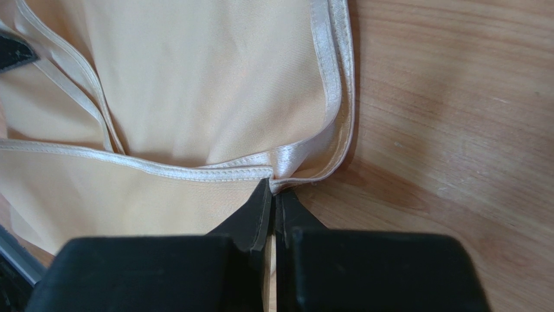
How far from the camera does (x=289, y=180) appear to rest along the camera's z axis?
13.6 centimetres

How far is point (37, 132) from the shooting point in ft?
0.836

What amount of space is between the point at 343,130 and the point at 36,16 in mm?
255

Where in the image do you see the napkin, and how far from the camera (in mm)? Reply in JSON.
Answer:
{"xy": [195, 85], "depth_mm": 164}

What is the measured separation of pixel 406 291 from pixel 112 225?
26.4cm

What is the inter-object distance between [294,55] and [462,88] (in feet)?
0.234

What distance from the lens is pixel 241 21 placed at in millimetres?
143

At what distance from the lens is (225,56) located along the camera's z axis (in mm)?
152

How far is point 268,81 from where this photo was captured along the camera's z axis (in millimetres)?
141

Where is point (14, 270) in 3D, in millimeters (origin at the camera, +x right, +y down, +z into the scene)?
(-332, 147, 355)

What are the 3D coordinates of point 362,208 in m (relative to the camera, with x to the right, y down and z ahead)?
(0.044, 0.026, 0.137)

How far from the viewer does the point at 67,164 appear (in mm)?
248

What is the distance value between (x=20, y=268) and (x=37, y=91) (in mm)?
257

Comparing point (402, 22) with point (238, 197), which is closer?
point (402, 22)

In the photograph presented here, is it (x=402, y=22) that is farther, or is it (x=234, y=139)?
(x=234, y=139)

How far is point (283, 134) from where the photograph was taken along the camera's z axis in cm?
14.4

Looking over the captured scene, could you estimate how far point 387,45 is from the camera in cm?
11.7

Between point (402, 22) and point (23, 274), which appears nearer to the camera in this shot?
point (402, 22)
